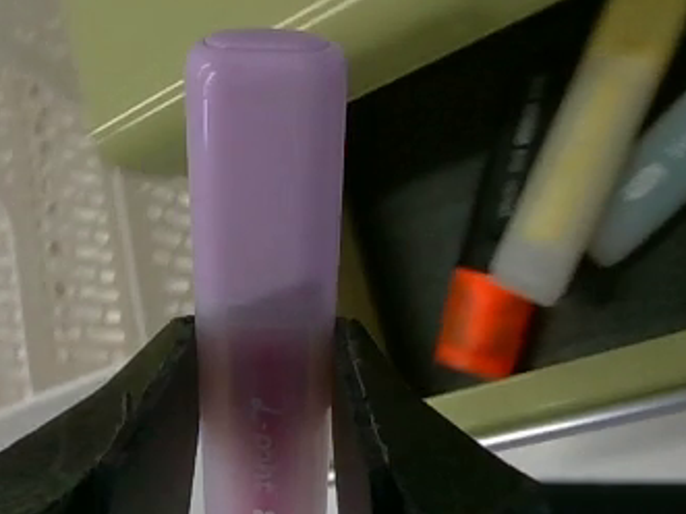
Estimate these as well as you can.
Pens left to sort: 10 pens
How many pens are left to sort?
There are 10 pens left to sort.
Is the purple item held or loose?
held by the gripper
what depth is the purple highlighter seen at (x=262, y=262) at
124 millimeters
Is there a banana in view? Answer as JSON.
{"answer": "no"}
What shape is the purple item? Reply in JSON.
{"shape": "long rounded bar"}
Less than 420 millimeters between the lens and the surface at (x=456, y=166)?
Yes
